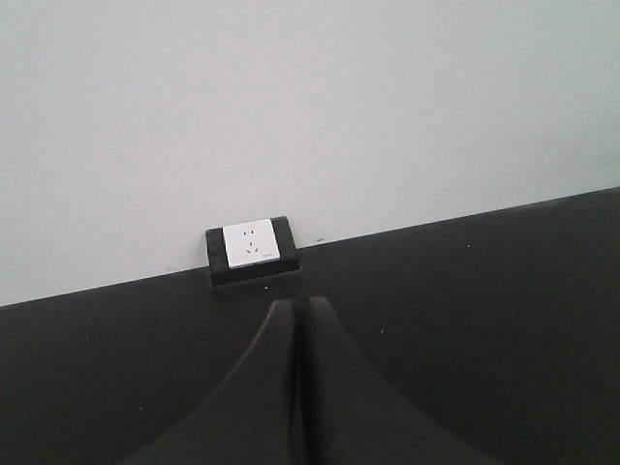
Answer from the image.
Q: What depth would a depth sensor at the camera report for the spot at pixel <491, 222>, in inches?
A: ~34.5 in
Q: Along the viewing direction, how far away is the spot at pixel <569, 423>, in inches?
A: ~16.7 in
Q: Does the spot at pixel <108, 235> or the spot at pixel <601, 109> sit farther from the camera?
A: The spot at pixel <601, 109>
Q: How far from the camera would you say the spot at pixel <333, 107> is, in inches?
A: ~31.5 in
Q: depth of the spot at pixel <407, 112>
Use inches.
A: ~32.8 in
Q: Distance from camera to the spot at pixel <512, 130>: does it exceed 70 in? True or false?
A: False
Q: How far off is the spot at pixel <333, 107> from the spot at pixel <407, 112>, in inches?
A: ~5.3 in
Q: distance the spot at pixel <108, 235> and the spot at pixel <512, 130>
Use inches.
A: ~29.3 in
